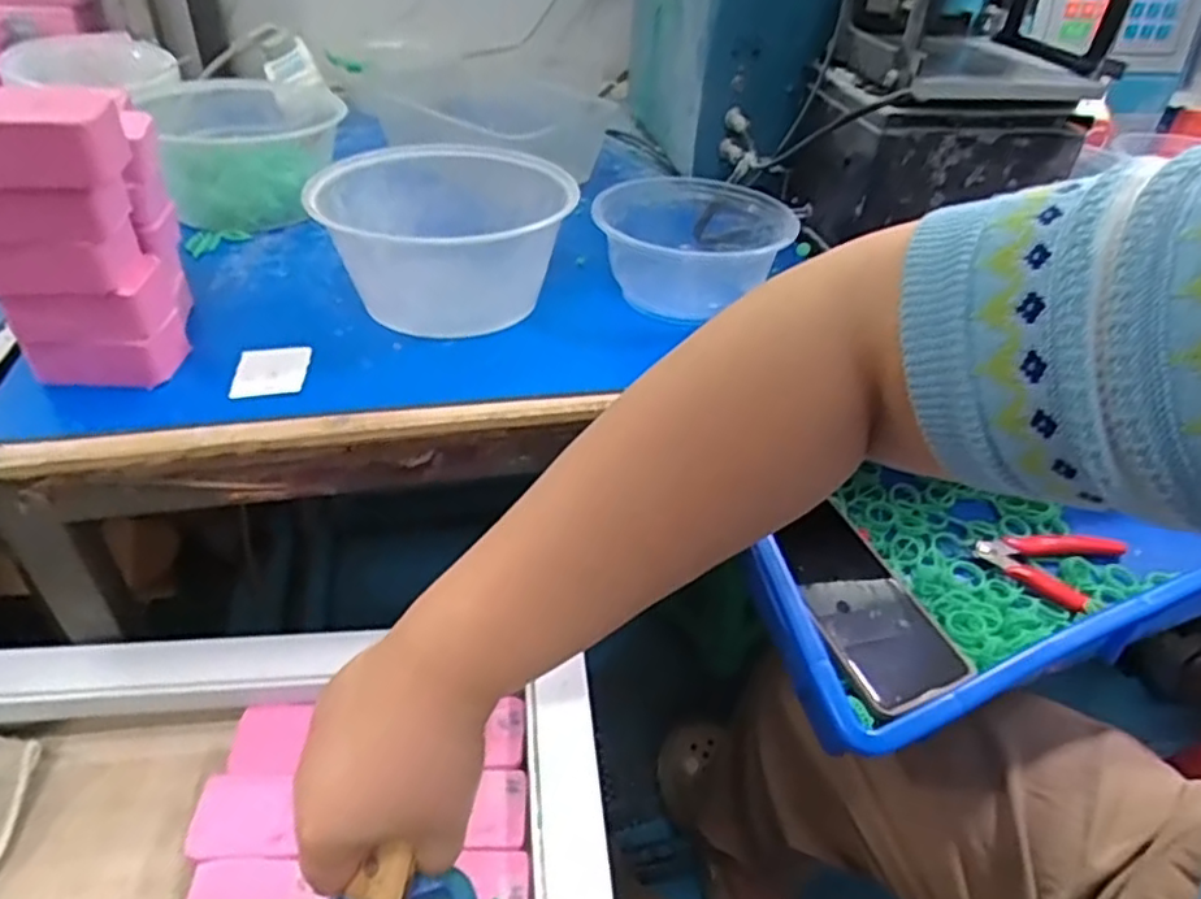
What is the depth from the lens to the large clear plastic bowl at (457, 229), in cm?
52.6
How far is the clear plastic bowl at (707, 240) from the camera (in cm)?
54.3
